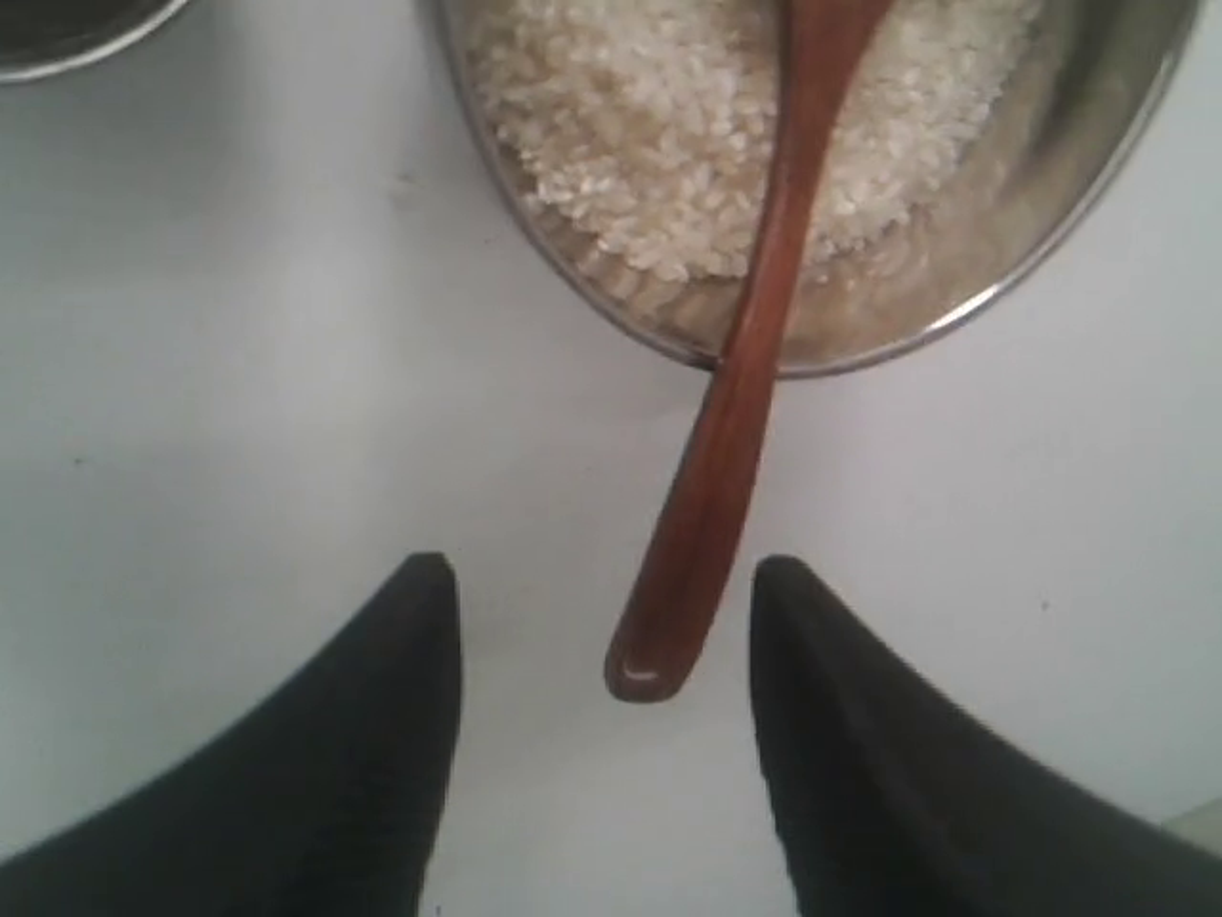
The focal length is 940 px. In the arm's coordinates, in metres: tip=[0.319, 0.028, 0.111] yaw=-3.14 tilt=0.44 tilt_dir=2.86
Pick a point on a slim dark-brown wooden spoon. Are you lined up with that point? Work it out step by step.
Slim dark-brown wooden spoon: at (734, 411)
Going straight down, the gripper lands at: (399, 350)
Error right in the image ≈ 0.037 m
Error up in the image ≈ 0.016 m (as if seen from straight overhead; perspective puts the point's pixel below the landing spot)
Image right, in the arm's axes = (cos(yaw), sin(yaw)) = (cos(-3.14), sin(-3.14)) = (-1.000, -0.002)
Image up, in the arm's axes = (-sin(yaw), cos(yaw)) = (0.002, -1.000)
Move = error right × image right + error up × image up = 0.037 × (-1.000, -0.002) + 0.016 × (0.002, -1.000) = (-0.037, -0.016) m
Target = tip + move = (0.319, 0.028) + (-0.037, -0.016) = (0.282, 0.012) m
Distance to move = √((-0.037)² + (-0.016)²) = 0.040 m
Lined up (within 0.02 m)? 0.040 ≥ 0.02, so no
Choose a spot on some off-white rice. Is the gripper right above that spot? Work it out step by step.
Off-white rice: at (631, 113)
Going straight down, the gripper lands at: (399, 350)
Error right in the image ≈ 0.030 m
Error up in the image ≈ 0.058 m
Image right, in the arm's axes = (cos(yaw), sin(yaw)) = (cos(-3.14), sin(-3.14)) = (-1.000, -0.002)
Image up, in the arm's axes = (-sin(yaw), cos(yaw)) = (0.002, -1.000)
Move = error right × image right + error up × image up = 0.030 × (-1.000, -0.002) + 0.058 × (0.002, -1.000) = (-0.030, -0.058) m
Target = tip + move = (0.319, 0.028) + (-0.030, -0.058) = (0.289, -0.030) m
Distance to move = √((-0.030)² + (-0.058)²) = 0.065 m
Lined up (within 0.02 m)? 0.065 ≥ 0.02, so no
